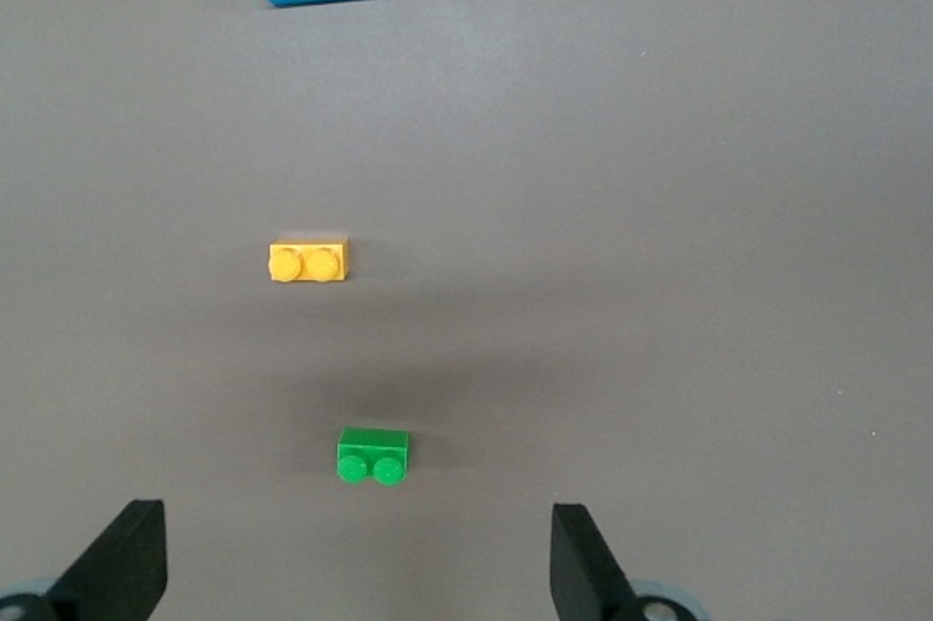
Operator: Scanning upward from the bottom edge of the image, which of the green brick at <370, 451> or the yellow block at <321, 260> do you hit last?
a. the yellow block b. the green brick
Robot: a.
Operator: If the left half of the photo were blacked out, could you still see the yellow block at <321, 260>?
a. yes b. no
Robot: b.
